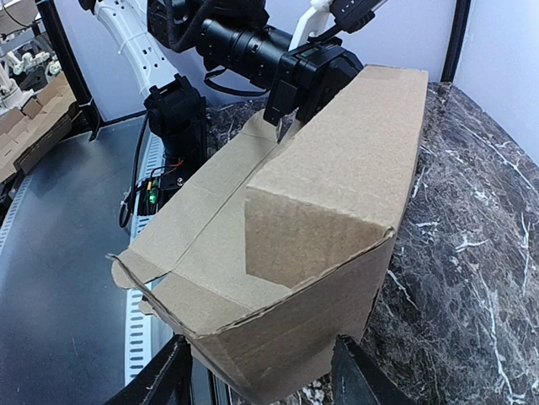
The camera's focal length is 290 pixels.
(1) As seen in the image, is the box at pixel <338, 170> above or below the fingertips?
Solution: In the image, the box at pixel <338, 170> is above the fingertips.
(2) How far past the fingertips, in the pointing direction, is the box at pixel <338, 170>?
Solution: I'd say 3.1cm.
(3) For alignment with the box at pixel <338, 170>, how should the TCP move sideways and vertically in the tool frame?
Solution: The move is 2.6cm right and 5.6cm up.
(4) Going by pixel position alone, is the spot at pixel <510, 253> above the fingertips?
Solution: Yes.
